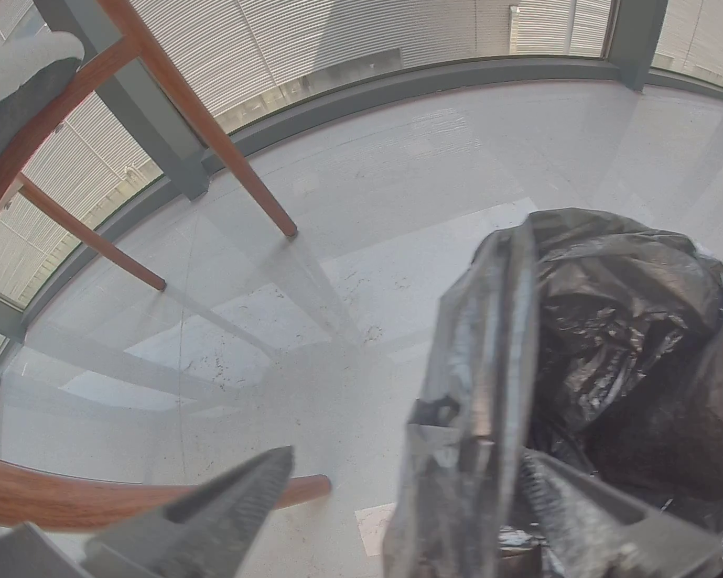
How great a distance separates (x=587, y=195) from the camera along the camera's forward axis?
0.417 metres

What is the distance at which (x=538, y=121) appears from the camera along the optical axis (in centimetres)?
55.2

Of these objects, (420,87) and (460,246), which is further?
(420,87)

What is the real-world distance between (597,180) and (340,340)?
0.608m

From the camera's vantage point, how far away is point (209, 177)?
0.733 m

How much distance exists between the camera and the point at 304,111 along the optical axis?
0.664 meters

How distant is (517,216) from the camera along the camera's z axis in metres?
0.430

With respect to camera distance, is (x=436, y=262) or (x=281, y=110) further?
(x=281, y=110)

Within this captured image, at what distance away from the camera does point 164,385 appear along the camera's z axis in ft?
1.428

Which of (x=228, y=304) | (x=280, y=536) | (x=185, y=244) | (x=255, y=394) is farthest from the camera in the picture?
(x=185, y=244)

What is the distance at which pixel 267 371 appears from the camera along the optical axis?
0.396 meters

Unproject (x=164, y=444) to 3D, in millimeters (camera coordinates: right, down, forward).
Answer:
(-354, 258, 379)

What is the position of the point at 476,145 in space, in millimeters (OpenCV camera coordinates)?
(247, -327, 543)

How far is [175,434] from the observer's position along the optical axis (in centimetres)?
38.3

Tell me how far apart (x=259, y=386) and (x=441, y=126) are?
68.0 cm

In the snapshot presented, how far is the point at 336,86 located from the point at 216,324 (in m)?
0.691

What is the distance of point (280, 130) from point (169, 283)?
47.7 cm

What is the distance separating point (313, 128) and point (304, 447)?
0.768 m

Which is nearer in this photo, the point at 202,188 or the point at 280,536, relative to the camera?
the point at 280,536

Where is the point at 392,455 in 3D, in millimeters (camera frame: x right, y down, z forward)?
(35, 206, 299)

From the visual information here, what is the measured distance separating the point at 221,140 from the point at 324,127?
1.468ft

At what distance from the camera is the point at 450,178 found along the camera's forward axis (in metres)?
0.503

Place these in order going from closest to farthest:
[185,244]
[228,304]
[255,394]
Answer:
[255,394] → [228,304] → [185,244]
